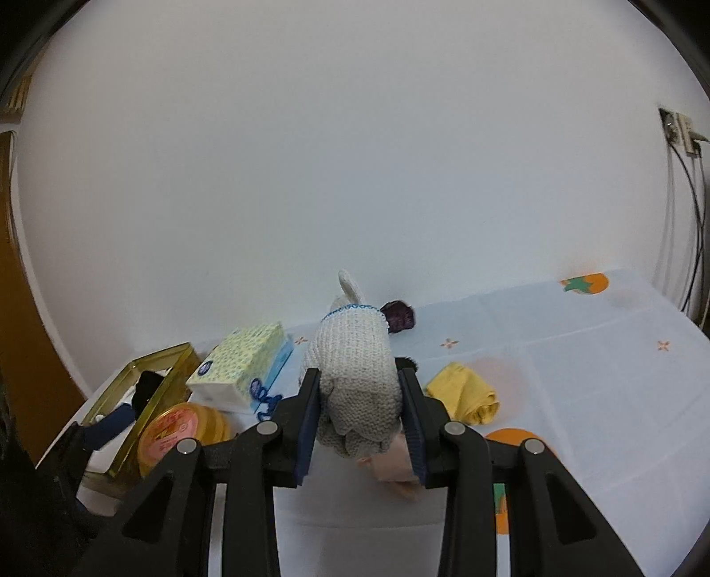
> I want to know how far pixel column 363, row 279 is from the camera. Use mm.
434
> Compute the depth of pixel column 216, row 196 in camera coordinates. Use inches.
15.5
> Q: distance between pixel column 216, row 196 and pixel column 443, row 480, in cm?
47.8
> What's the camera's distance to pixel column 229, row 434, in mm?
223
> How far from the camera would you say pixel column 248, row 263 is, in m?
0.451
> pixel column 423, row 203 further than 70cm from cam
no
